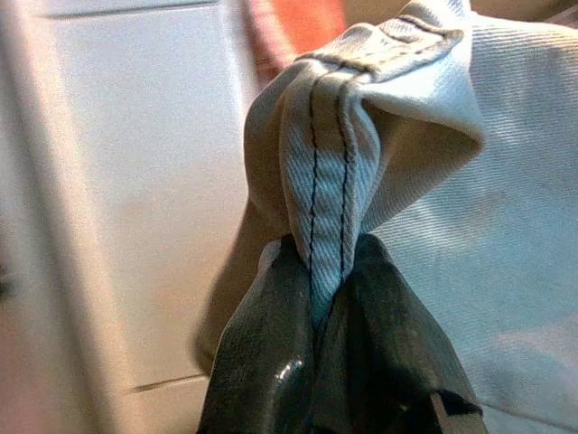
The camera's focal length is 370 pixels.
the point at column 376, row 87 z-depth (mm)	67
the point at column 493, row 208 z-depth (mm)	115
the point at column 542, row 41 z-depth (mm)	107
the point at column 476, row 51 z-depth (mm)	103
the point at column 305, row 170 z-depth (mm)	69
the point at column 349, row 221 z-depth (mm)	71
